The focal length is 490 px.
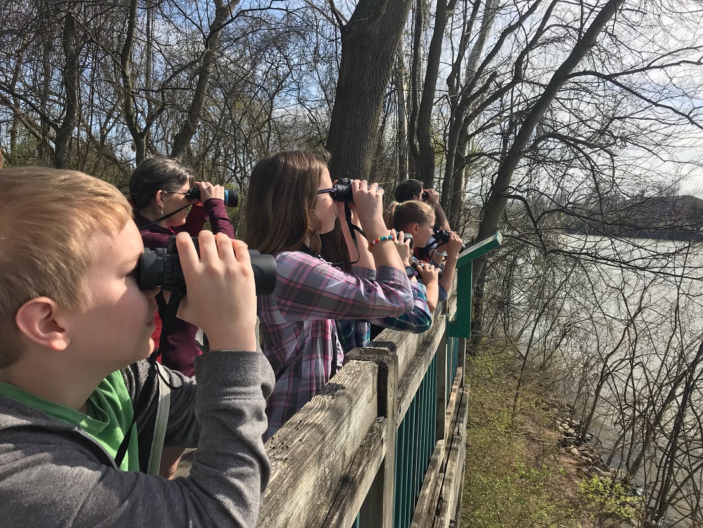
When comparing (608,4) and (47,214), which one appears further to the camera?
(608,4)

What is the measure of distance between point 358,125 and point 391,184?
4015 mm

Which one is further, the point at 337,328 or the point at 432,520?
the point at 432,520

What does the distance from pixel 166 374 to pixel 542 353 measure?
10477mm

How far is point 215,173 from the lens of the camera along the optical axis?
7742mm

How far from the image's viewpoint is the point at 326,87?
8.11m

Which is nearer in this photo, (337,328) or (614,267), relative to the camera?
(337,328)

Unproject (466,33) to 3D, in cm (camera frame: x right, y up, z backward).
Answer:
(185, 372, -794)

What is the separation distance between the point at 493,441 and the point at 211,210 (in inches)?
182

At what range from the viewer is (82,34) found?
184 inches

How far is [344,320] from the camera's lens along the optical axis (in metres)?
2.17

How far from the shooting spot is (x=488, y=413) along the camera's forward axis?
22.6ft

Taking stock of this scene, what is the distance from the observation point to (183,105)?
20.2 ft

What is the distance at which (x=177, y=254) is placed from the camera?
2.75 feet

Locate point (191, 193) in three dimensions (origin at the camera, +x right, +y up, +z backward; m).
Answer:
(-0.88, 0.39, -2.69)

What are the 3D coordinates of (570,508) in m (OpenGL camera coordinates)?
(2.41, -2.69, -5.42)

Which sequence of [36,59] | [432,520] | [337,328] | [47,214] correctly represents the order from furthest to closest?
1. [36,59]
2. [432,520]
3. [337,328]
4. [47,214]

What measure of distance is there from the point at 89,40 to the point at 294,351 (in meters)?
4.42

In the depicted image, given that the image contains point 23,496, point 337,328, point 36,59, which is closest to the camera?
point 23,496

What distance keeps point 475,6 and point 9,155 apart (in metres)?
7.17

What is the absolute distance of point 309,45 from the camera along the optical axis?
693cm

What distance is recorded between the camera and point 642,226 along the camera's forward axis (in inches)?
293

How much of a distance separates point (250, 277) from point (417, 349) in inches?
59.0
